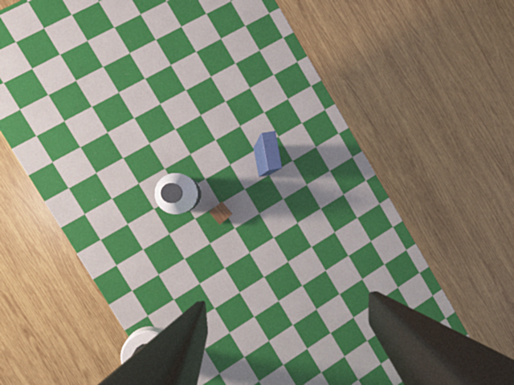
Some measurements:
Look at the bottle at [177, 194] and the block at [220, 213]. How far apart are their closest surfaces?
approximately 1.0 inches
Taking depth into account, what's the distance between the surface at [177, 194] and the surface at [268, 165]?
approximately 5.6 inches
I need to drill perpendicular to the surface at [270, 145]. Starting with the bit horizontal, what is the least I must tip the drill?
approximately 90°
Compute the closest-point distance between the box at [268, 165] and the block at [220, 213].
approximately 3.4 inches
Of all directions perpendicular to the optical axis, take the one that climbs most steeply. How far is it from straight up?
approximately 84°
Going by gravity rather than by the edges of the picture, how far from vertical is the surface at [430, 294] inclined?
approximately 90°
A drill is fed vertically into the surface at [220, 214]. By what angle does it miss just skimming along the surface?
approximately 90°
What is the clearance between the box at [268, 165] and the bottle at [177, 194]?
approximately 4.5 inches
